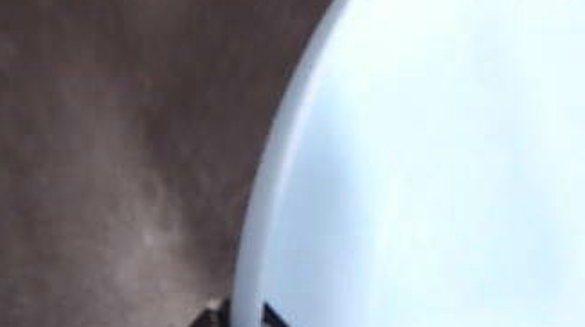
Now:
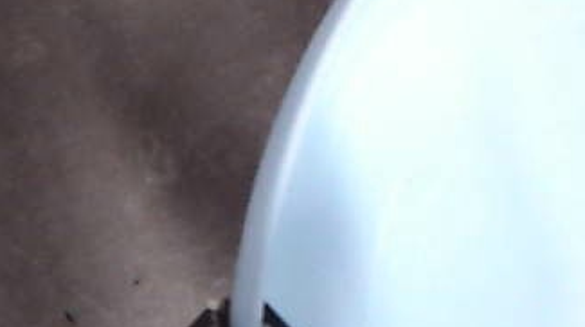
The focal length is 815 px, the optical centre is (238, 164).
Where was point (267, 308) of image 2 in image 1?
on the gripper
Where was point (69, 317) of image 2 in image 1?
out of view
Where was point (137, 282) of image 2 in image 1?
out of view
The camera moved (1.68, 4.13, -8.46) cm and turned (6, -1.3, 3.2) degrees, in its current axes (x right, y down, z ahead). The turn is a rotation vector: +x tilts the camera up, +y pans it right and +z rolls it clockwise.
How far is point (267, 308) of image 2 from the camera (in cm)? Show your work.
Match in image 1: it moves with the camera, so can't triangulate
Depth: about 12.7 cm
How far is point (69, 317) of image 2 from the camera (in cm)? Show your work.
Match in image 1: out of view, so can't triangulate
Depth: about 31.6 cm
